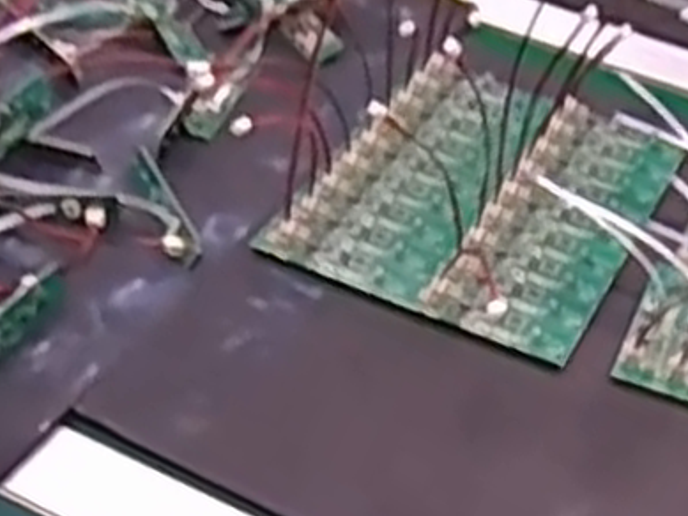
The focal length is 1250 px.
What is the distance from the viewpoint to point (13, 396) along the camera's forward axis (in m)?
0.544

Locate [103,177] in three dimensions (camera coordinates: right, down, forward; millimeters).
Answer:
(-122, -40, 655)

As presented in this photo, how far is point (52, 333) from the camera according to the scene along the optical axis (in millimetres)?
572

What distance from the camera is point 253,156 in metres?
0.664

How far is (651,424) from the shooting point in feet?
1.801

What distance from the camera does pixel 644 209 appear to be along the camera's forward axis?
0.647 m

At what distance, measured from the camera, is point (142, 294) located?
593mm

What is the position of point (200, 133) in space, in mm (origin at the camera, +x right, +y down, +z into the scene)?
(-75, -64, 675)

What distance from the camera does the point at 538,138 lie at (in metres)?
0.668

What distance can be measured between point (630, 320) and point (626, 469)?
0.084 m

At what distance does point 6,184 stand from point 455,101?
0.796 ft

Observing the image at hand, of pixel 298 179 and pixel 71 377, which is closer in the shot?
pixel 71 377

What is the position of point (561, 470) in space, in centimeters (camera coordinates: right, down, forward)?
(9.3, 9.1, 52.6)

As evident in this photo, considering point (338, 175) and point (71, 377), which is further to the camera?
point (338, 175)

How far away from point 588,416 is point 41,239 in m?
0.271

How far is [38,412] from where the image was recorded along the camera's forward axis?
539 millimetres

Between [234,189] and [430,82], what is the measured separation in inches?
5.28

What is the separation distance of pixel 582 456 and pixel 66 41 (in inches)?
14.50

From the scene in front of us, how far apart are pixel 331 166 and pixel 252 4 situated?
6.04 inches

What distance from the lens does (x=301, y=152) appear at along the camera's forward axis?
0.614 m
